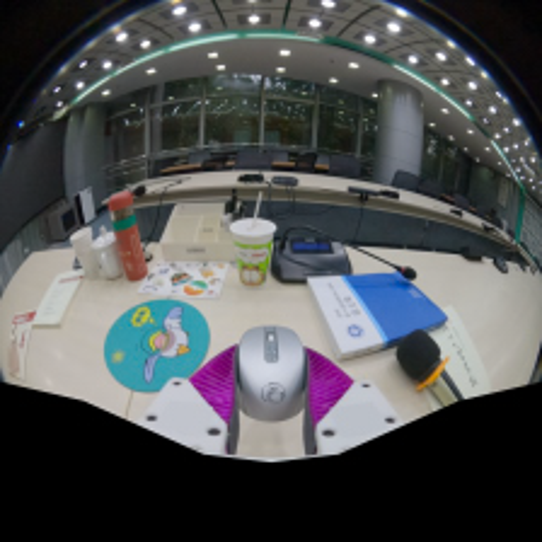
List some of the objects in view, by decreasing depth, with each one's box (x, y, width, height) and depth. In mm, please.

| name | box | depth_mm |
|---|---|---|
| beige storage box | [160, 203, 75, 58] | 560 |
| sticker sheet | [138, 261, 92, 37] | 485 |
| black conference microphone | [278, 225, 138, 56] | 455 |
| black microphone | [346, 244, 70, 37] | 453 |
| black conference microphone | [126, 177, 65, 21] | 452 |
| white ceramic mug | [92, 227, 31, 51] | 409 |
| red bottle | [109, 191, 39, 90] | 392 |
| white paper cup | [230, 218, 46, 68] | 391 |
| blue and white book | [307, 273, 141, 85] | 377 |
| round teal mouse pad | [104, 300, 107, 92] | 319 |
| black microphone | [397, 329, 68, 77] | 249 |

